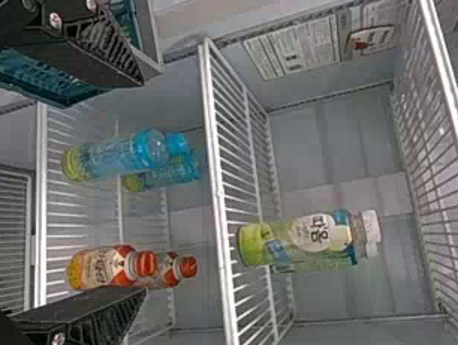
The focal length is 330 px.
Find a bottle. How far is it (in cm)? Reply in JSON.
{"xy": [105, 266], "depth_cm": 46.8}
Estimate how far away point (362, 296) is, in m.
0.649
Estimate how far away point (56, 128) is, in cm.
53.0
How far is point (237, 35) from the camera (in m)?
0.472
